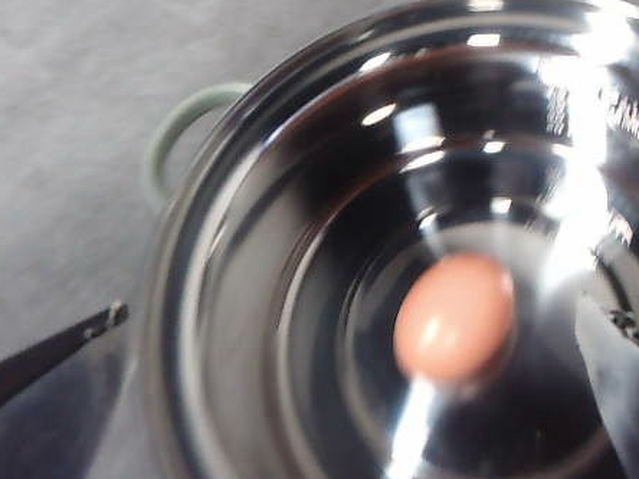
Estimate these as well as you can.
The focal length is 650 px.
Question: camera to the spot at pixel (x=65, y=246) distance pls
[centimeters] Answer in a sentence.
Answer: The estimated depth of the spot at pixel (x=65, y=246) from the camera is 43.8 cm.

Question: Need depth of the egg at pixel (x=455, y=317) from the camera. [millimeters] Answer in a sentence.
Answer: The estimated depth of the egg at pixel (x=455, y=317) from the camera is 255 mm.

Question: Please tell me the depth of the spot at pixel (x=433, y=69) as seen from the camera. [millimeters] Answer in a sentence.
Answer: The distance from the camera to the spot at pixel (x=433, y=69) is 254 mm.

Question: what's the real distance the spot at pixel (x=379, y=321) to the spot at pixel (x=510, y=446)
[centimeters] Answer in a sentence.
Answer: The 3D distance between the spot at pixel (x=379, y=321) and the spot at pixel (x=510, y=446) comes to 8.0 cm.

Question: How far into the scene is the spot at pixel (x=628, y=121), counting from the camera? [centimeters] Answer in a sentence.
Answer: Measured from the camera, the spot at pixel (x=628, y=121) is 23.1 cm away.

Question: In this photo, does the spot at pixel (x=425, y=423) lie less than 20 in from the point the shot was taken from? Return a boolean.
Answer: True

